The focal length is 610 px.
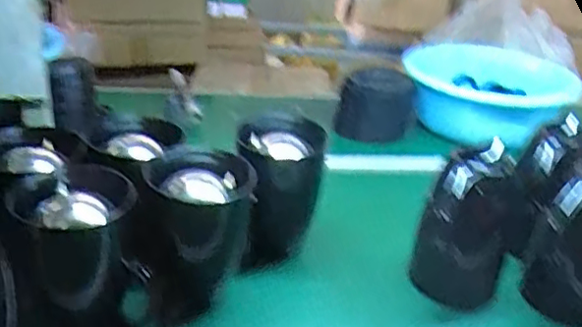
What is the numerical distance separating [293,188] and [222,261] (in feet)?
0.54

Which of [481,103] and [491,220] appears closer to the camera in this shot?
[491,220]

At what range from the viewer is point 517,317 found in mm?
860

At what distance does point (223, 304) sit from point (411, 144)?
2.473 feet

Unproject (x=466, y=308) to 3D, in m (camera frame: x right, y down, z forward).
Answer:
(0.248, 0.206, 0.865)

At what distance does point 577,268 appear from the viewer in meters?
0.80

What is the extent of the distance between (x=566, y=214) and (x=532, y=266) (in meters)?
0.12

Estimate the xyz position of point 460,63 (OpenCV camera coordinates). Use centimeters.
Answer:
(43.1, -25.5, 154.6)

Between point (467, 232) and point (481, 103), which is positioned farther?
point (481, 103)

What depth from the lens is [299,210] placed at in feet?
3.05

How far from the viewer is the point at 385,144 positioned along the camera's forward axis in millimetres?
1423

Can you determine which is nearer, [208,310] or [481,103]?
[208,310]

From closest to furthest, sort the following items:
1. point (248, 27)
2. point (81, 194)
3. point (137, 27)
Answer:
point (81, 194) < point (137, 27) < point (248, 27)

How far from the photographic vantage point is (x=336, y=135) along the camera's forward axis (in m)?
1.43

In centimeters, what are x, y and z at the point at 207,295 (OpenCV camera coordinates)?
(-11.2, 17.8, 82.5)

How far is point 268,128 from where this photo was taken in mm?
892

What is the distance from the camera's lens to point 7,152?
78.9 cm

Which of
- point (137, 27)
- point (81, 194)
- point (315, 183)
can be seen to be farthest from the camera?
point (137, 27)

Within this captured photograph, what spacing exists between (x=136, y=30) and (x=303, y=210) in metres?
1.07

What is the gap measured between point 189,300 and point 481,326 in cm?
40.8

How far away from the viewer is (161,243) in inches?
28.80

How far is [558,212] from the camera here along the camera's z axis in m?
0.79

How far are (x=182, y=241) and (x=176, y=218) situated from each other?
1.81 inches
